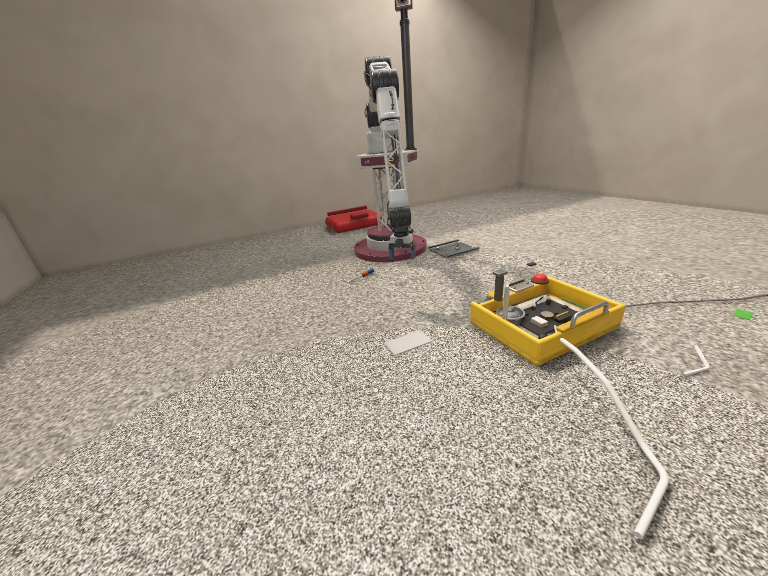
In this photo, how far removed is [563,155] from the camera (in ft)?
12.450

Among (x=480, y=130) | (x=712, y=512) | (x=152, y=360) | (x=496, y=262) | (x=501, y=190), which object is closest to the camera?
(x=712, y=512)

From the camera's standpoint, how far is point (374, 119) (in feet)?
6.663

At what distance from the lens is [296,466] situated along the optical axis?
88.3 cm

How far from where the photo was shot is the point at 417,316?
1.548 metres

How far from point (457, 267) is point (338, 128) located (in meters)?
2.065

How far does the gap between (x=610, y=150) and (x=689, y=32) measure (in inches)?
38.64

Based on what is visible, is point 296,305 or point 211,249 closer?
point 296,305

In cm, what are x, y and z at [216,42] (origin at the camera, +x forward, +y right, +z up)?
(256.8, -133.9, 196.3)

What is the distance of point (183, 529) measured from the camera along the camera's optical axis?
2.494 ft

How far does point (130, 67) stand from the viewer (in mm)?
2407

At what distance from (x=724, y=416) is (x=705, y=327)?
530 millimetres

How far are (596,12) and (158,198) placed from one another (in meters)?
4.455

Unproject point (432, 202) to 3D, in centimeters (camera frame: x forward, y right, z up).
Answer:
(396.6, 59.9, 105.6)

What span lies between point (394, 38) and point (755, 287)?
3347 mm

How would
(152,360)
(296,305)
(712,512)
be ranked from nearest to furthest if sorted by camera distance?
(712,512), (152,360), (296,305)

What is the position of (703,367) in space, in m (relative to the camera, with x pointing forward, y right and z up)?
(1.070, 1.064, -0.265)

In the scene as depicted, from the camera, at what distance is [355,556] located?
0.681 meters

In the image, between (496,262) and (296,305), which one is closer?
(296,305)

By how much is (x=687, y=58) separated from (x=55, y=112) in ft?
16.128

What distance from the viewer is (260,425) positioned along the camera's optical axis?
1024 millimetres

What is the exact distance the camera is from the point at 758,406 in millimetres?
929

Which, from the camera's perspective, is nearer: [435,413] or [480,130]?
[435,413]
